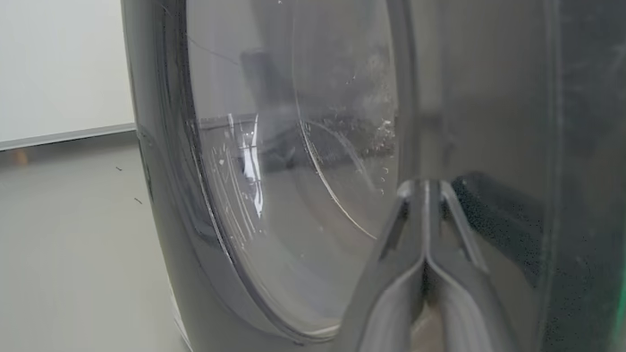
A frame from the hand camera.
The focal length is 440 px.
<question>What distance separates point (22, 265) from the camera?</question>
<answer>Roughly 0.886 m</answer>
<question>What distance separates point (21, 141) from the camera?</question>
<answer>Roughly 1.111 m</answer>
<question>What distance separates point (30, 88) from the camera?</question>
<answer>Roughly 1.063 m</answer>
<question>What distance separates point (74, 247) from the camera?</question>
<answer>Roughly 0.937 m</answer>
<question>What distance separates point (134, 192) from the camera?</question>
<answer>Roughly 1.147 m</answer>
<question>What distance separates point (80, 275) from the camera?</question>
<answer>Roughly 0.857 m</answer>
